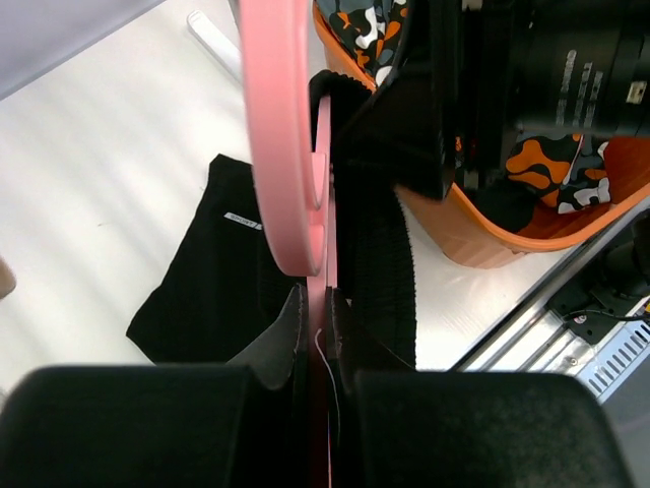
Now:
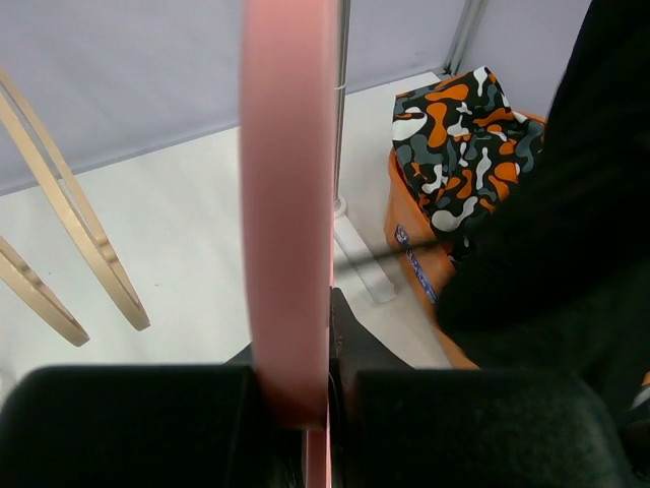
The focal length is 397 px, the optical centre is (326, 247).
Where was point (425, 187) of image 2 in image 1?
[359, 41]
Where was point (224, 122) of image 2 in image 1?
[120, 15]
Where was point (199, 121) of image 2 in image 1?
[88, 20]
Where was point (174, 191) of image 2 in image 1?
[86, 115]
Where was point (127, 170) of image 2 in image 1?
[24, 102]
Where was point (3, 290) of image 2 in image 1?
out of view
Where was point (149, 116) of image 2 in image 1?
[21, 26]
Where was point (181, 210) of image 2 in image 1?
[101, 136]
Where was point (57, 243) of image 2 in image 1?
out of view
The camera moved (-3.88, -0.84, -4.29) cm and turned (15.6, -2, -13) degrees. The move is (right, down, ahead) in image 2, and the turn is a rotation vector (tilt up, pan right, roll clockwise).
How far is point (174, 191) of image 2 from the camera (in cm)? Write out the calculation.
In image 1: (86, 115)
Lens distortion: small
With the camera's turn undone = (86, 115) rotated by (-15.6, 2, 13) degrees = (140, 184)
Shift in x = 140 - 174 = -34 px
Pixels from centre = 140 - 326 = -186 px
Depth = (focal length × move right - pixels from centre × move ahead) / shift = (397 × (-3.88) - (-186) × (-4.29)) / (-34) = (-1540.36 - 797.94) / (-34) = -2338.3 / (-34) = 68.8 cm
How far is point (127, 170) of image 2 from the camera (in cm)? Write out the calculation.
In image 1: (24, 102)
Lens distortion: small
With the camera's turn undone = (24, 102) rotated by (-15.6, 2, 13) degrees = (91, 162)
Shift in x = 91 - 127 = -36 px
Pixels from centre = 91 - 326 = -235 px
Depth = (focal length × move right - pixels from centre × move ahead) / shift = (397 × (-3.88) - (-235) × (-4.29)) / (-36) = (-1540.36 - 1008.15) / (-36) = -2548.51 / (-36) = 70.8 cm
